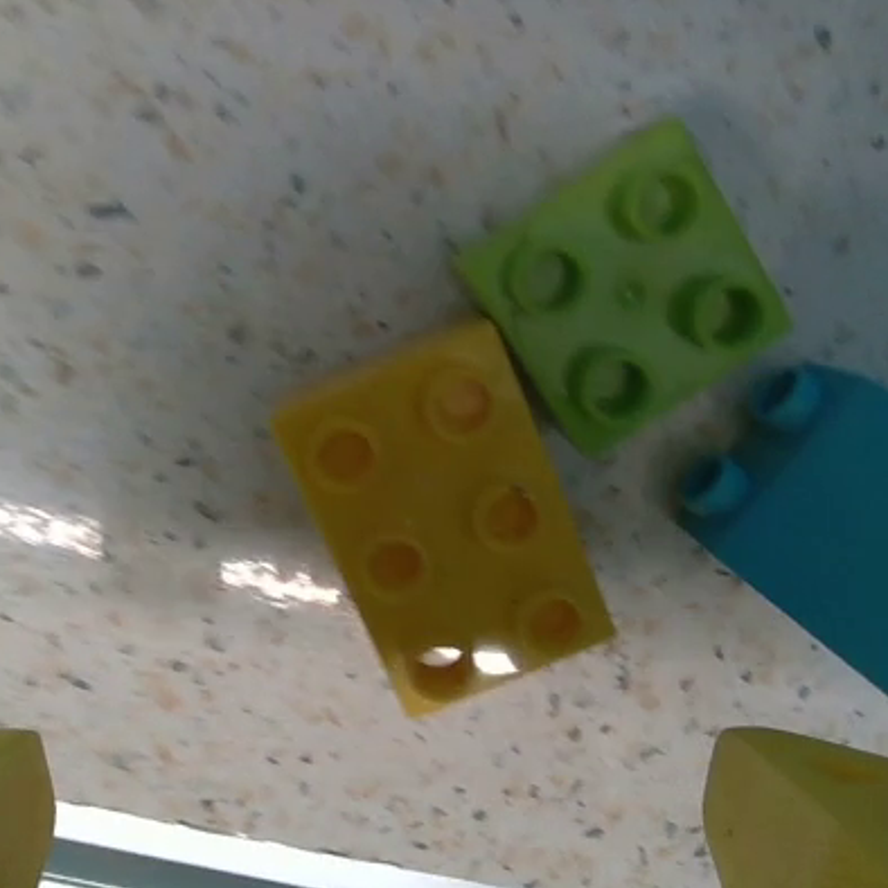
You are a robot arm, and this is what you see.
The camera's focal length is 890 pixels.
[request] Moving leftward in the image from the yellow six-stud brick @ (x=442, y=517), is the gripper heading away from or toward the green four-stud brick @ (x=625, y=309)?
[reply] Away from.
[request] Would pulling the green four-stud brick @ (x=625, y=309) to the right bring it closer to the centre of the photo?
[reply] No.
